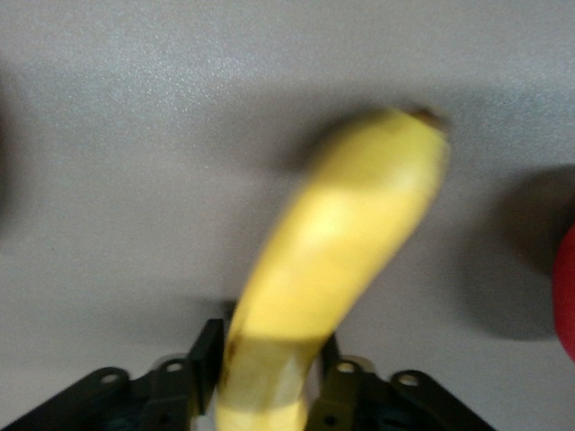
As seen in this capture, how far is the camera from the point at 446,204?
140 mm

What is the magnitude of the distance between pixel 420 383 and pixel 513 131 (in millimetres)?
98

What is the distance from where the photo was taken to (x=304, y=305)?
125 millimetres

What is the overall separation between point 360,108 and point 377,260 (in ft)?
0.19

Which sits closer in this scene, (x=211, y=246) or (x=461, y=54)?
(x=461, y=54)

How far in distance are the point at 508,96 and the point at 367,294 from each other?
9.6 centimetres

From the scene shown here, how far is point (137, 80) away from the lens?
0.13m

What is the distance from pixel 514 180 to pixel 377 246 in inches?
2.54

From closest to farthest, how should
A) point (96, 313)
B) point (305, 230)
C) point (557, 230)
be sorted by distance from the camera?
point (305, 230) < point (557, 230) < point (96, 313)

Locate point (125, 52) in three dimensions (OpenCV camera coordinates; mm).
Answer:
(-61, -62, 129)

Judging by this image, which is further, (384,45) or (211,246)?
(211,246)

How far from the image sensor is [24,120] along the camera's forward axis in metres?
0.14

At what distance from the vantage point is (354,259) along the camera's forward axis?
0.395 ft

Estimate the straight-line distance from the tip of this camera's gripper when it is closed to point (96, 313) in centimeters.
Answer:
8.4

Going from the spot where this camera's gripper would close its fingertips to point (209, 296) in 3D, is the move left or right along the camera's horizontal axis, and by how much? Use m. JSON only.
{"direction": "left", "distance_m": 0.027}

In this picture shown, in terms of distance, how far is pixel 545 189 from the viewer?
136mm

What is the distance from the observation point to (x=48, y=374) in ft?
0.59

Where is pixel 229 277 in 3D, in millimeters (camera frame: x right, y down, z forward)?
(-27, 26, 156)

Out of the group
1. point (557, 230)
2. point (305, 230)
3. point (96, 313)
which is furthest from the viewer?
point (96, 313)

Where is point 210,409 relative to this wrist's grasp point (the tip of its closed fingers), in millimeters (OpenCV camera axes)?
(-31, 37, 16)

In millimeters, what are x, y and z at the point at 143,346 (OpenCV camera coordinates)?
(-72, 62, 170)

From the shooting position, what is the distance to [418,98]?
129 mm

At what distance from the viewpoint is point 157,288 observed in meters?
0.16

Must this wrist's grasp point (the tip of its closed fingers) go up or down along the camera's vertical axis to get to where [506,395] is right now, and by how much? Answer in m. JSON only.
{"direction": "down", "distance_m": 0.024}

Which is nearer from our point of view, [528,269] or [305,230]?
[305,230]

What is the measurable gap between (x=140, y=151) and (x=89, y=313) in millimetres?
85

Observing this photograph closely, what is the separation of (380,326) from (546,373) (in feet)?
0.27
